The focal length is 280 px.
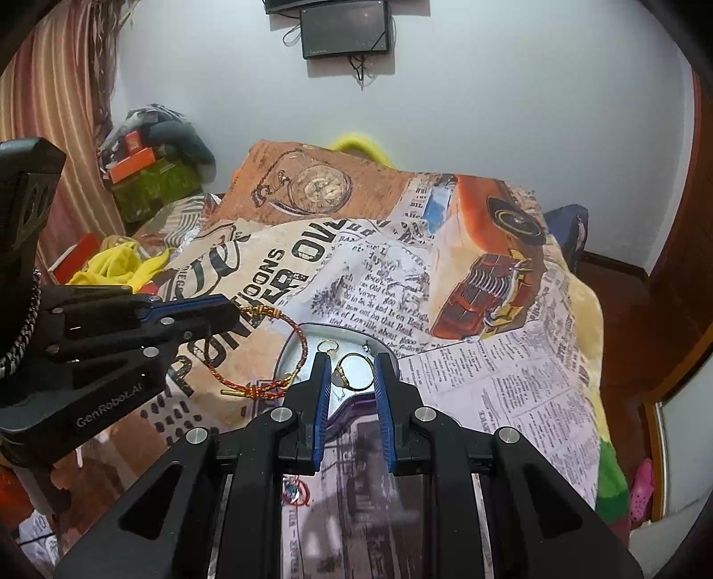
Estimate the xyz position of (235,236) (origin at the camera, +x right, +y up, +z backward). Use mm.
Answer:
(-197, 102, -448)

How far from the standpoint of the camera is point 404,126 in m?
1.091

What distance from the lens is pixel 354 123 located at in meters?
1.138

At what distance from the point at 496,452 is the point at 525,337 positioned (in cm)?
23.7

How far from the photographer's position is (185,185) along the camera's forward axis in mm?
1381

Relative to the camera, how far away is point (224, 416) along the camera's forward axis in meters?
0.193

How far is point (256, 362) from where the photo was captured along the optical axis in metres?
0.243

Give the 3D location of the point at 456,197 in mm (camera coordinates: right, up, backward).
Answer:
(244, 218, -562)

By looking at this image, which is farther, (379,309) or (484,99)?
(484,99)

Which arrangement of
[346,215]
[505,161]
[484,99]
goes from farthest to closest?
[505,161]
[484,99]
[346,215]

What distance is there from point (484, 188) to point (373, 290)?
465 mm

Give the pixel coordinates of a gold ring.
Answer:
[354, 374]

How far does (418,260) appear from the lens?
0.318 meters

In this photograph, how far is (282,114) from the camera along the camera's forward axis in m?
1.165

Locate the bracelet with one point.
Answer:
(303, 348)

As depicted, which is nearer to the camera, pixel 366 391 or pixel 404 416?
pixel 404 416

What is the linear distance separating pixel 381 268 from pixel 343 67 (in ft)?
3.937

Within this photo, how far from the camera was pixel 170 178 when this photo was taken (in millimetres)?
1252

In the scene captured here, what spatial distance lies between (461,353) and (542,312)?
0.443ft
